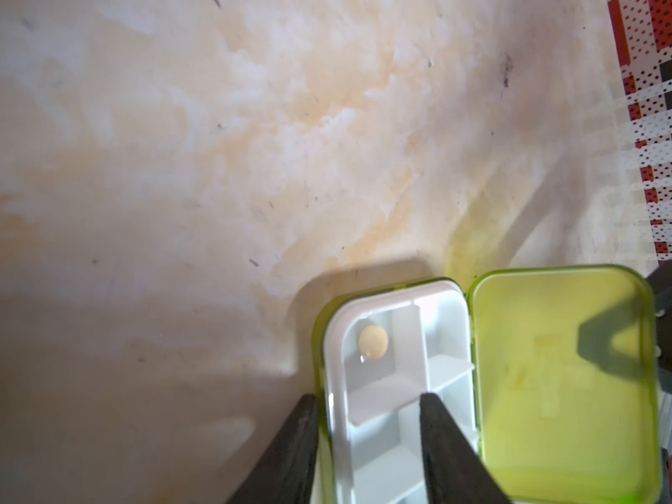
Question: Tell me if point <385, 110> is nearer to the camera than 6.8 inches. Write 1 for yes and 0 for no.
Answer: 1

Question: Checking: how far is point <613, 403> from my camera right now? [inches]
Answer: around 4 inches

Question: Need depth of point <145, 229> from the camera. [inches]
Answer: around 3 inches

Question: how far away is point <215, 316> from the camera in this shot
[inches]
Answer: around 3 inches

